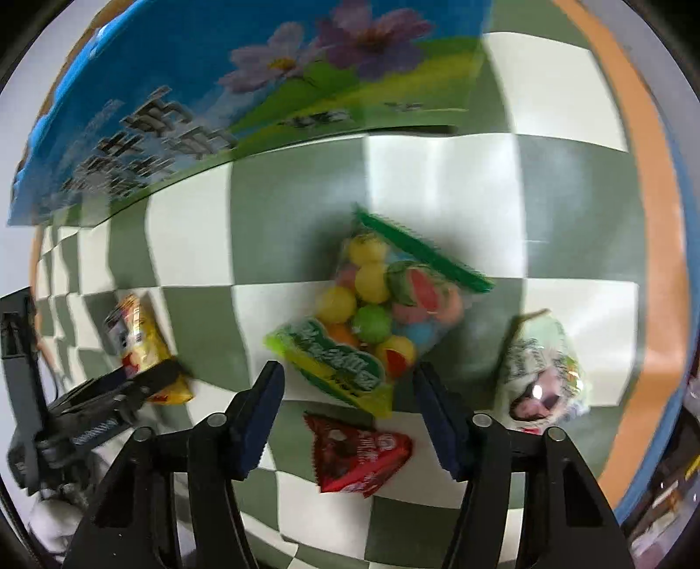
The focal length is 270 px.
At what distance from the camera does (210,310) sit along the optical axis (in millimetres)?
152

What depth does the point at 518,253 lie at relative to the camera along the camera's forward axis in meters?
0.10

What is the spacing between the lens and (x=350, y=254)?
4.72 inches

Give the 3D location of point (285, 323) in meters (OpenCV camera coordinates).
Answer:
(-0.033, 0.013, 0.139)

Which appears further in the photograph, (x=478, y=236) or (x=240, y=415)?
(x=478, y=236)

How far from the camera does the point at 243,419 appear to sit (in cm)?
7.5

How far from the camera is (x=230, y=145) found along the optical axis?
0.11 meters

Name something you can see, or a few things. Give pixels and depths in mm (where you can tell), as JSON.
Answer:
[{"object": "green header strip", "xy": [428, 251], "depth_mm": 108}, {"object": "pale green-and-white pouch", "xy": [543, 372]}, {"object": "red triangular foil packet", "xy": [359, 455]}]

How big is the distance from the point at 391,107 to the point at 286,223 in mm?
76

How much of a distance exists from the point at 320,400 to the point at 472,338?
0.294ft

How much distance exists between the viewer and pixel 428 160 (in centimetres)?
10.9

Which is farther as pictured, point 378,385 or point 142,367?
point 142,367

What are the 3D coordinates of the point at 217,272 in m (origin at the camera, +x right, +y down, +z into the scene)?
(-0.076, -0.015, 0.145)

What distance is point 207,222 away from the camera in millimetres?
142

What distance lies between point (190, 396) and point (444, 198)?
209 mm

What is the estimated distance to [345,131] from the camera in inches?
4.54

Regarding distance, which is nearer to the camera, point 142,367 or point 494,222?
point 494,222

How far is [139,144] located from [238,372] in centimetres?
14.4
